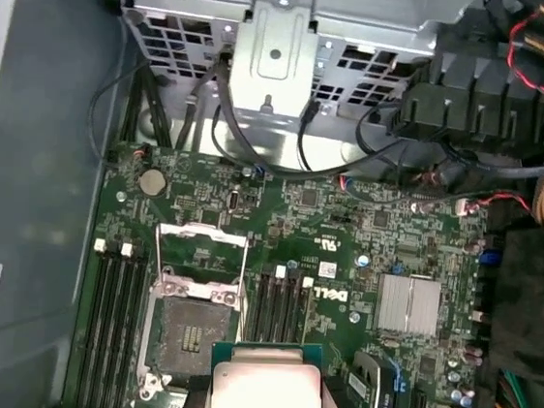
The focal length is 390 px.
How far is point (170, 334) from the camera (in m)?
0.292
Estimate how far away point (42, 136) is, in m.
0.214
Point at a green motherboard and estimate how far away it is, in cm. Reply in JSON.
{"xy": [349, 276], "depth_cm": 29.9}
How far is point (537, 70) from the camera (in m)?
0.227
